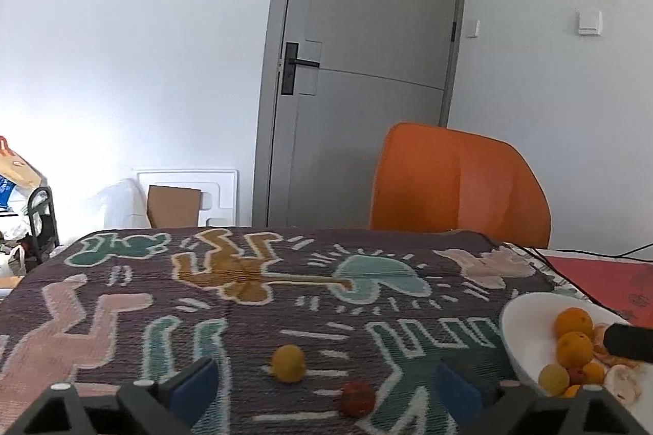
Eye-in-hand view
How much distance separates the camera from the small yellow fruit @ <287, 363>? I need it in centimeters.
I'd estimate 25.9cm.
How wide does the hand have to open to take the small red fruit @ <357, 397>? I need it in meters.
Around 0.027m, I'd say.
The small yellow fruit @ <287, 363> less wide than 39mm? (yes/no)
yes
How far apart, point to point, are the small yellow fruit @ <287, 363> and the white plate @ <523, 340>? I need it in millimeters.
My estimate is 208mm.
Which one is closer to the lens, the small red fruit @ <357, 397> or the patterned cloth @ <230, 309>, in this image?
Going with the small red fruit.
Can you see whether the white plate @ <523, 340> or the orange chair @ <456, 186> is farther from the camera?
Looks like the orange chair.
